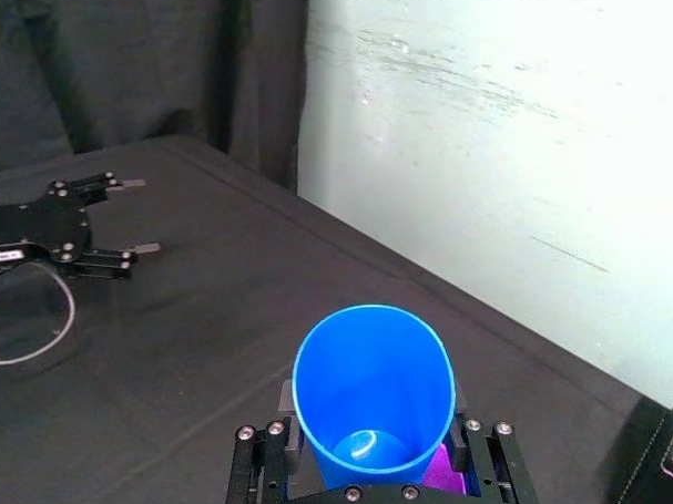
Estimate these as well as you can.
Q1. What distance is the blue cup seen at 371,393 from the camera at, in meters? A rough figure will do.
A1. Its depth is about 0.19 meters.

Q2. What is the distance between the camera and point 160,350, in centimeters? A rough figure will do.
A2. 41 centimeters.

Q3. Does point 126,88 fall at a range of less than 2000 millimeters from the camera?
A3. Yes.

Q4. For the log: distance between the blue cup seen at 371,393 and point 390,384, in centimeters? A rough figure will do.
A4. About 1 centimeter.

